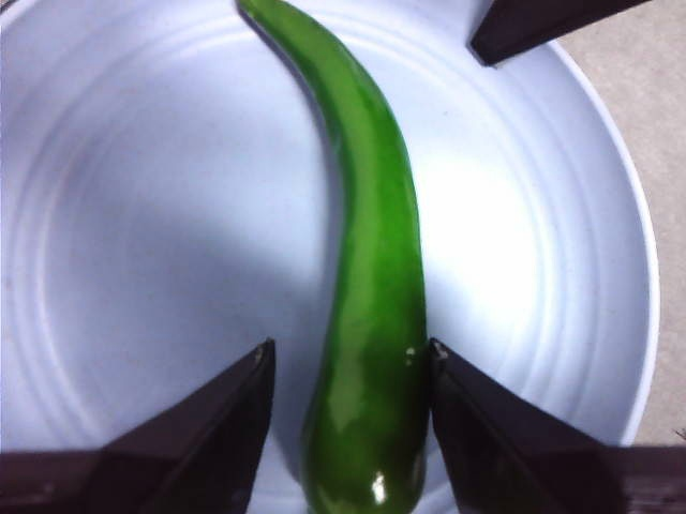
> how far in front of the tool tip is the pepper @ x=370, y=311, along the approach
about 0.5 centimeters
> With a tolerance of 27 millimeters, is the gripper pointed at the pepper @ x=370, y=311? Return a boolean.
true
